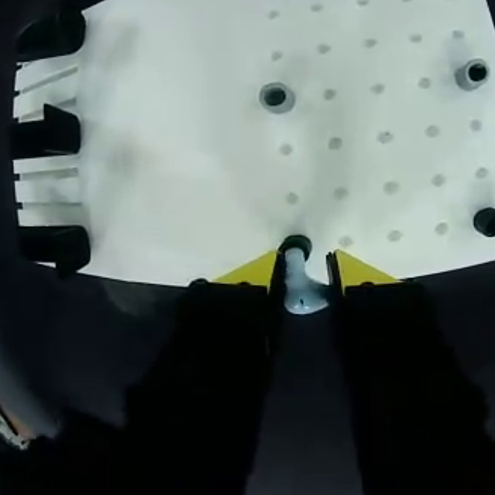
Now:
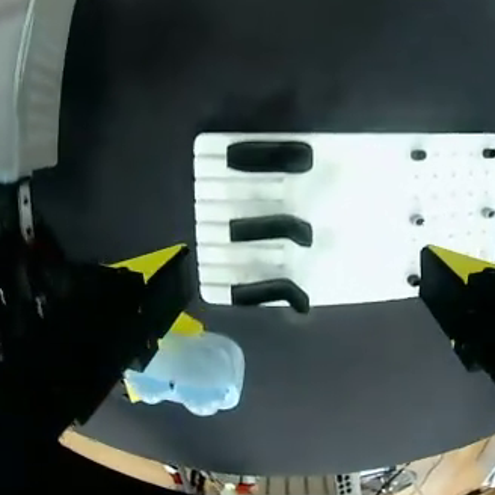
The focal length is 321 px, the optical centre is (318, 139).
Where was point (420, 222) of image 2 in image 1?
[280, 100]
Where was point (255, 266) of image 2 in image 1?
[55, 204]
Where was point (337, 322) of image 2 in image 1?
[177, 320]
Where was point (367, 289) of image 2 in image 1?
[202, 259]
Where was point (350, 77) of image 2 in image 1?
out of view
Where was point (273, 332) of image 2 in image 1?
[103, 321]
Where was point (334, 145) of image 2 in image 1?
out of view
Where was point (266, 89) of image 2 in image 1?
out of view
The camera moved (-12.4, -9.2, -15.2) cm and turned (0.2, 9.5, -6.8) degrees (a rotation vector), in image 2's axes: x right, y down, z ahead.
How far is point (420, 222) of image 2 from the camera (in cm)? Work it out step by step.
Same point in image 1: (280, 100)
Lens distortion: too large to triangulate
Depth by eye ≈ 27.0 cm
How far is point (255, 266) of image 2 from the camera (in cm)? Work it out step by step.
Same point in image 1: (55, 204)
Lens distortion: too large to triangulate
Depth by eye ≈ 26.4 cm
